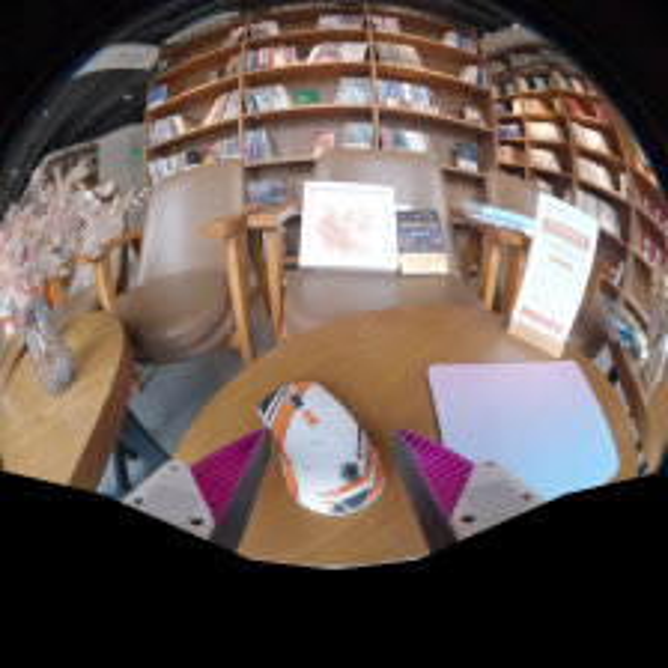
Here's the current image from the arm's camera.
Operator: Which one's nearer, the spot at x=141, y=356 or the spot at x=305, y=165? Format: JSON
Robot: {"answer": "spot at x=141, y=356"}
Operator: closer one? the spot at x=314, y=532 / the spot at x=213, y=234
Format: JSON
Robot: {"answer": "spot at x=314, y=532"}
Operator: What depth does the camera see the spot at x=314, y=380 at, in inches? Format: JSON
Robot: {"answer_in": 10.3}
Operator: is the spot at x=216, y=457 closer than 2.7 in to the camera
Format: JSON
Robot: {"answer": false}
